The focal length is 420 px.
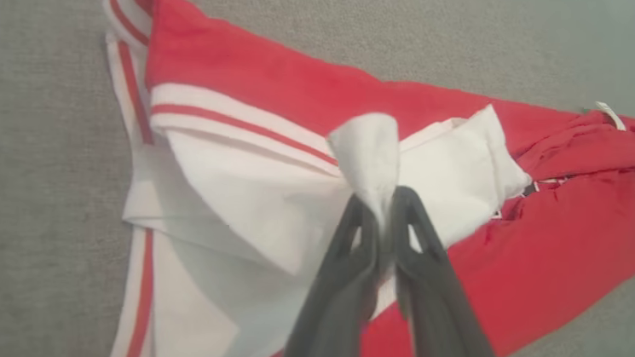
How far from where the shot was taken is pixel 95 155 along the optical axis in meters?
0.163

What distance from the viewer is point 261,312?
0.473 feet

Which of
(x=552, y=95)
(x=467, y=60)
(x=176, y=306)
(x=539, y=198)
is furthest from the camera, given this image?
(x=552, y=95)

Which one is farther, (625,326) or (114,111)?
(625,326)

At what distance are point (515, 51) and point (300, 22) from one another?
0.203m

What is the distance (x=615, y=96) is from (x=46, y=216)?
1.587 ft

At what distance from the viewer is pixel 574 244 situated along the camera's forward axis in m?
0.252

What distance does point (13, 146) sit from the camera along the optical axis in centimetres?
15.4

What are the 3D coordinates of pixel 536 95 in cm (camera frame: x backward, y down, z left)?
(-31.3, -6.7, -17.7)

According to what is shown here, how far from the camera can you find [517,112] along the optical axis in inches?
10.95

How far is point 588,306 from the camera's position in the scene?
0.830ft

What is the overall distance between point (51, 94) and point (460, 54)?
24.0 cm

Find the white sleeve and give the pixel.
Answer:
[372,159]

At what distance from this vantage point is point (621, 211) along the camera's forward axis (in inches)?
11.43

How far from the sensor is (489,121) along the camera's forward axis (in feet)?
0.532

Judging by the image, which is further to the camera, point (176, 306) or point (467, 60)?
point (467, 60)

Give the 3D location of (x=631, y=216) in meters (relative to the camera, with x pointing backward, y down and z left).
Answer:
(-0.295, 0.032, -0.249)

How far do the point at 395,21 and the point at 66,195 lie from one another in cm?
20.9
